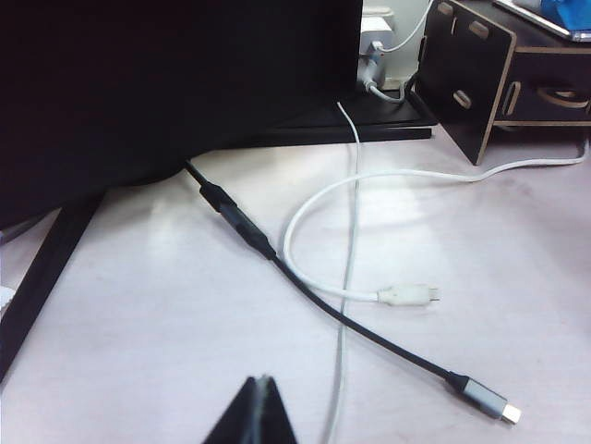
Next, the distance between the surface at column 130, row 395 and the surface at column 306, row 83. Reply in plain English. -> About 28.3 centimeters, straight-line.
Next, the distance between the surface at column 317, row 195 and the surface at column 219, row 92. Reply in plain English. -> About 11.2 centimeters, straight-line.
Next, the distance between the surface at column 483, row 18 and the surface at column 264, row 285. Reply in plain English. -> About 30.6 centimeters, straight-line.
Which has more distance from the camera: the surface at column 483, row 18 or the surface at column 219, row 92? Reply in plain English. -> The surface at column 483, row 18 is further.
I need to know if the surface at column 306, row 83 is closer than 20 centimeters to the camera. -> no
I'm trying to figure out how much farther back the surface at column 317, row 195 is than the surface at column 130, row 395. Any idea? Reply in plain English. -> The surface at column 317, row 195 sits 13.2 centimeters further back.
